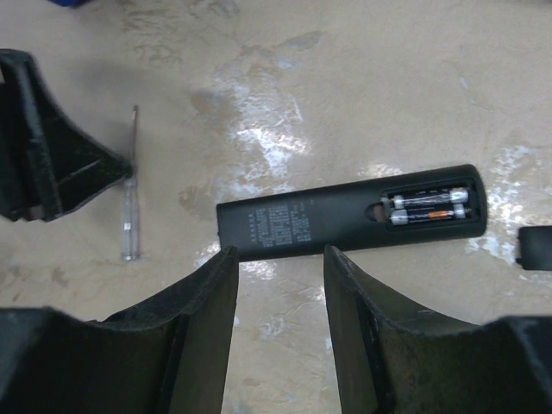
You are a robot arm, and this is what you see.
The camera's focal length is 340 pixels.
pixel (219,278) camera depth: 10.5cm
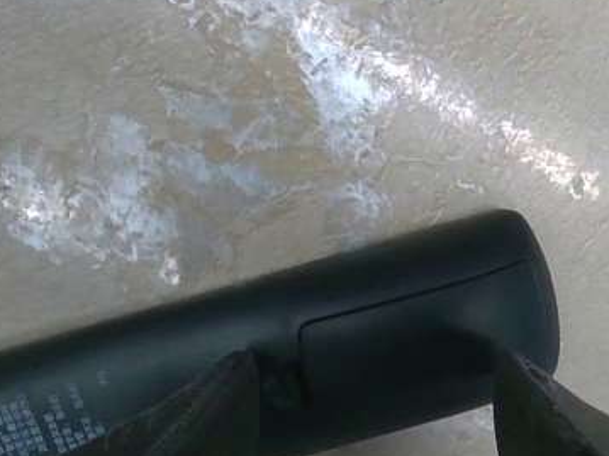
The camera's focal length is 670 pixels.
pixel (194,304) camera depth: 15.8cm
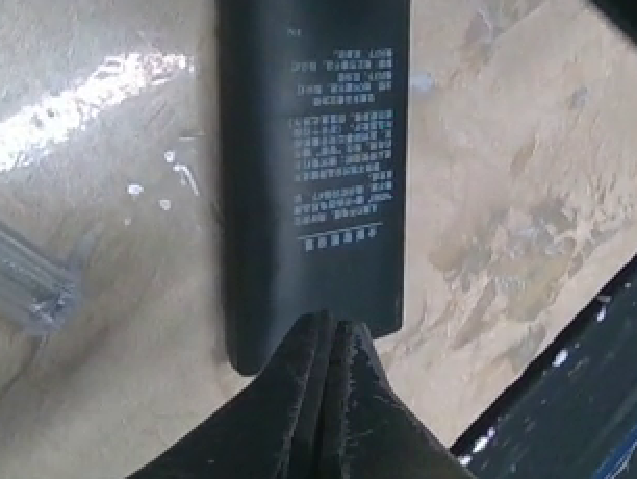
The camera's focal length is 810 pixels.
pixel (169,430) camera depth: 18.8cm
